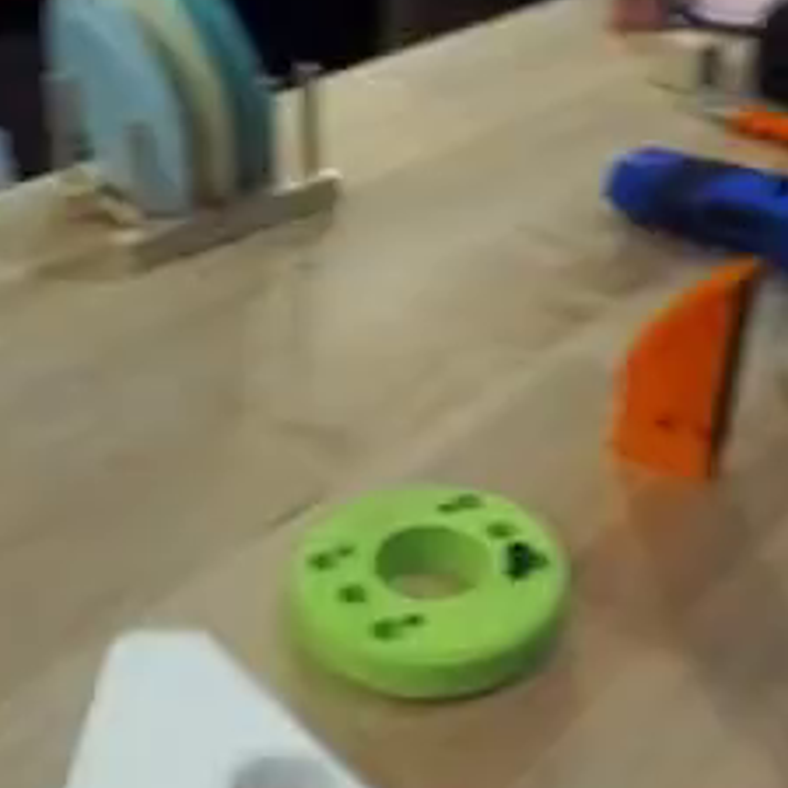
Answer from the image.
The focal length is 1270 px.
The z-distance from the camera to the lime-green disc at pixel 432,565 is 43.1 centimeters.
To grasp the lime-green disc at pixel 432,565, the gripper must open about 8.7 centimeters.
